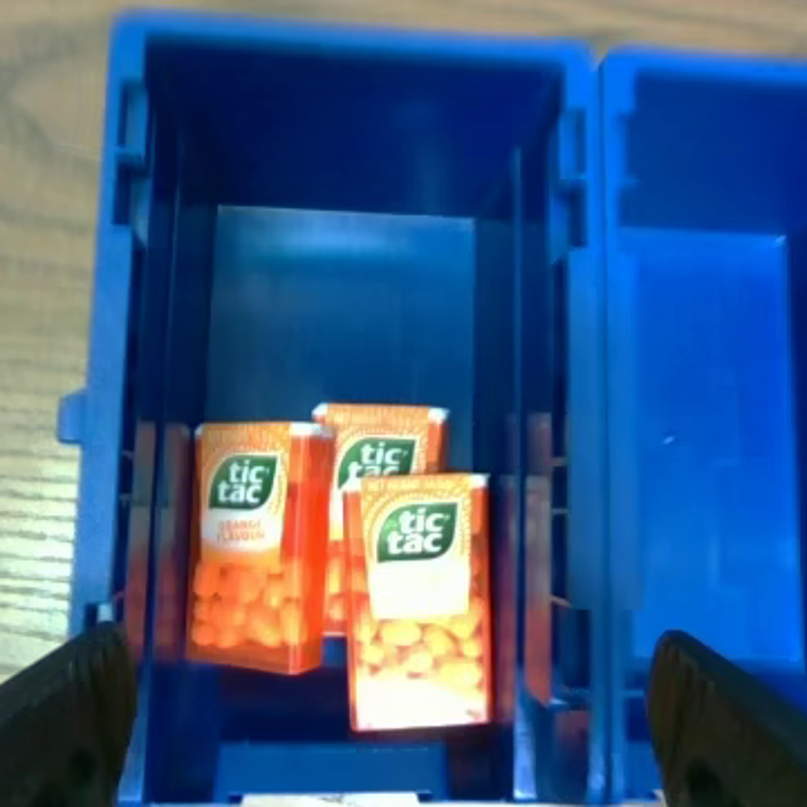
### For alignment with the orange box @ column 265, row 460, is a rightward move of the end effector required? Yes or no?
No

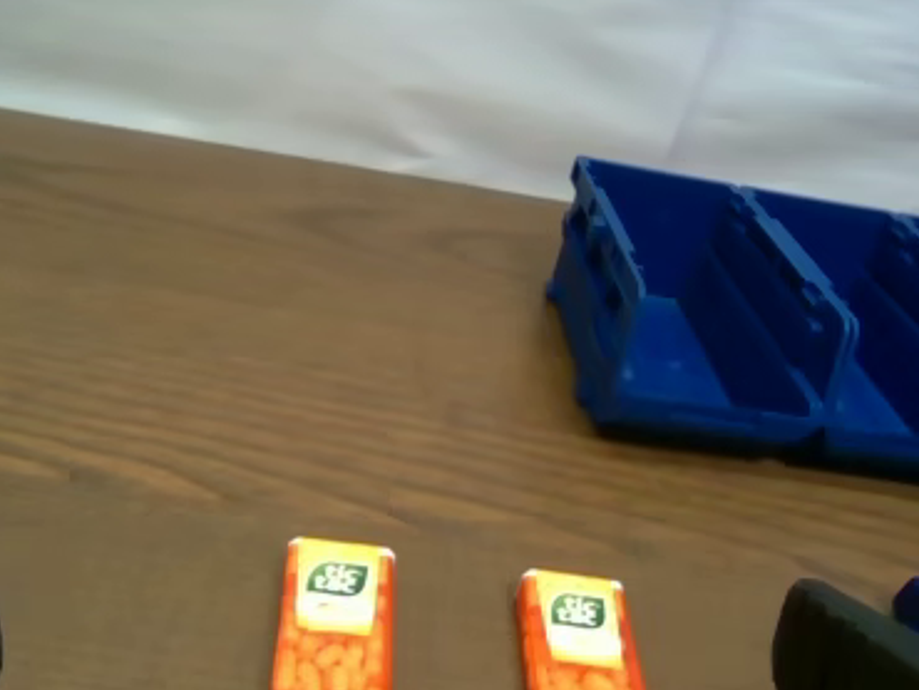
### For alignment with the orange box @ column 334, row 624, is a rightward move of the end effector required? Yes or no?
No

